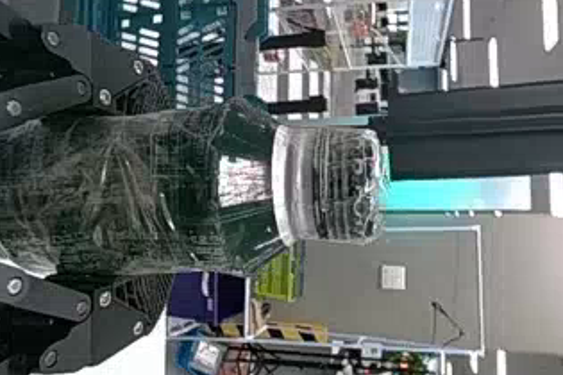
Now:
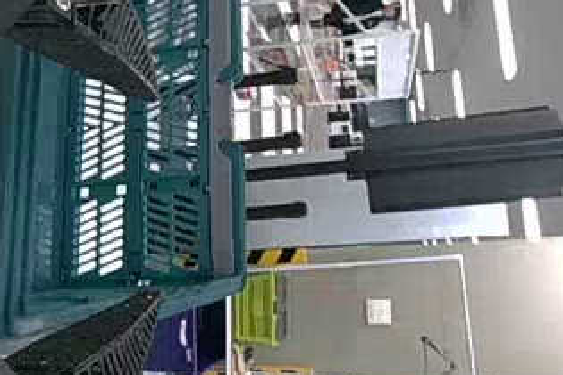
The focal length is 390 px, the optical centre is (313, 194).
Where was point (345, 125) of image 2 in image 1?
[373, 93]
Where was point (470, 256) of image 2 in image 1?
[490, 228]
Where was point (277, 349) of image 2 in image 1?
[293, 305]
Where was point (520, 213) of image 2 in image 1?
[547, 188]
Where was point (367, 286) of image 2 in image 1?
[383, 253]
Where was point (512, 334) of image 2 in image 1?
[524, 307]
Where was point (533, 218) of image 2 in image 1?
[559, 194]
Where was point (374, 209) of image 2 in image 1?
[394, 176]
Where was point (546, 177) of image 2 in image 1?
out of view
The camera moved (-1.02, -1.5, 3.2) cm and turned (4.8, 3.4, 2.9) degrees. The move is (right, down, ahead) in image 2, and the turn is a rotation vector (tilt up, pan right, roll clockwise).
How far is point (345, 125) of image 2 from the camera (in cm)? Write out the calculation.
In image 1: (373, 93)
Lens distortion: small
Without the rotation = (373, 93) rotated by (-4.8, -3.4, -2.9) degrees = (344, 126)
Parallax in x = 344 - 345 = -1 px, too small to triangulate
Estimated depth ≈ 836.7 cm
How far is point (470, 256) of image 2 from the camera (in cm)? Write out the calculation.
In image 1: (490, 228)
Lens distortion: small
Without the rotation = (490, 228) rotated by (-4.8, -3.4, -2.9) degrees = (467, 252)
Parallax in y = 252 - 256 = -4 px, too small to triangulate
Estimated depth ≈ 198.7 cm
